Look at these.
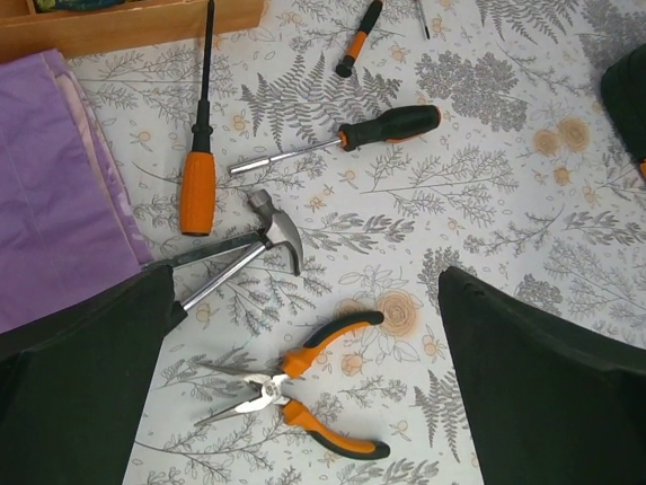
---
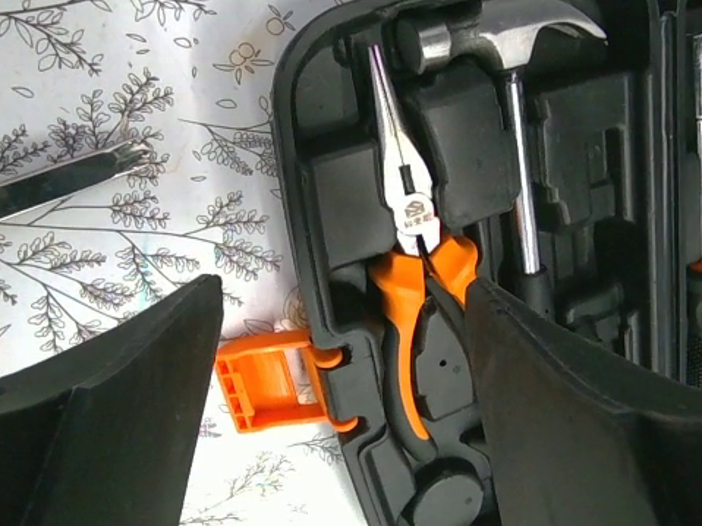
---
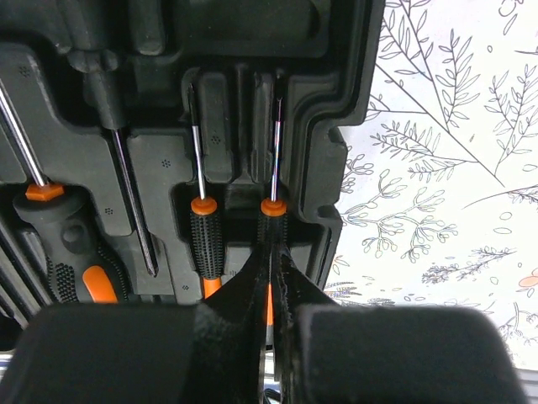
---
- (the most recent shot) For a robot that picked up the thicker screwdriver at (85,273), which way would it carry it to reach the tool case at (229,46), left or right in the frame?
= right
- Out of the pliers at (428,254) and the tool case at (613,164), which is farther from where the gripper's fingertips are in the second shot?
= tool case
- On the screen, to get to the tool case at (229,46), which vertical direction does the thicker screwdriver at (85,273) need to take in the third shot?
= up
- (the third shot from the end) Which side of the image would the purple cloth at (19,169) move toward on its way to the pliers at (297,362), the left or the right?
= right
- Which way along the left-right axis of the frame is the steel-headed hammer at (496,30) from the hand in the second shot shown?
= right
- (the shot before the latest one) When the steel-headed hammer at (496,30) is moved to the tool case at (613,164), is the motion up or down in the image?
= down
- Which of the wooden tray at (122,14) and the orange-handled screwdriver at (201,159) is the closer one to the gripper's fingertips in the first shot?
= orange-handled screwdriver
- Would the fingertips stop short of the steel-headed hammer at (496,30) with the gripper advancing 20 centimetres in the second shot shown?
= no
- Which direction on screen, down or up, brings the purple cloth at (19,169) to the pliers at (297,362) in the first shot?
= down
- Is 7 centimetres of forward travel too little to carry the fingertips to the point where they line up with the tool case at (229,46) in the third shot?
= no
